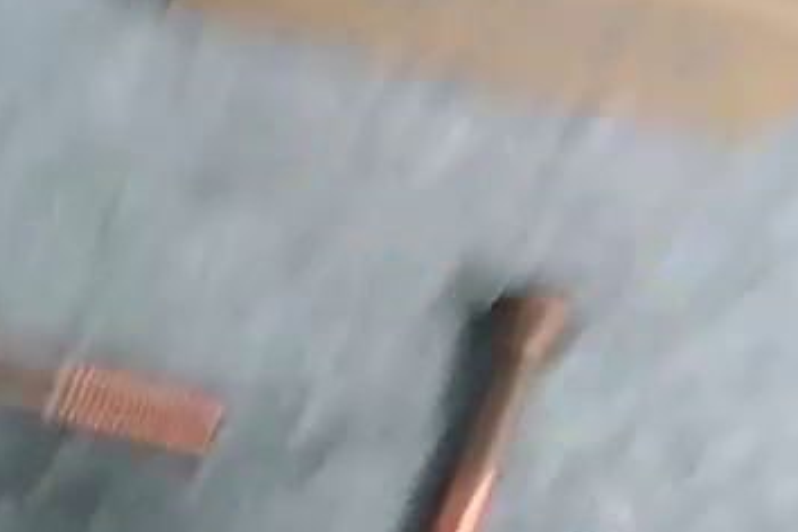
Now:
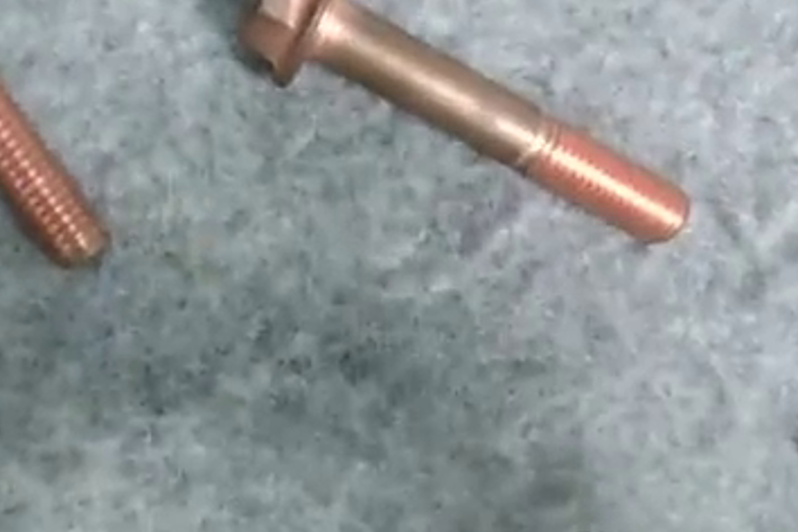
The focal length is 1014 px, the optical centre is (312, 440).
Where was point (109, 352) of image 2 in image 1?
out of view
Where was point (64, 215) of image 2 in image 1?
out of view
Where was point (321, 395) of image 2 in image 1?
out of view
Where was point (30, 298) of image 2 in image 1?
out of view
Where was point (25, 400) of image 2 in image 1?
out of view
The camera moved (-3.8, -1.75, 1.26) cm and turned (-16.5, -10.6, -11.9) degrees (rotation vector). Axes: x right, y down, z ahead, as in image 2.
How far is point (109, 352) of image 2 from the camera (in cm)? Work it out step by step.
Match in image 1: out of view, so can't triangulate
Estimated depth ≈ 14.9 cm
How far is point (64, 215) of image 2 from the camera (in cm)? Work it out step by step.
Match in image 1: out of view, so can't triangulate
Estimated depth ≈ 14.2 cm
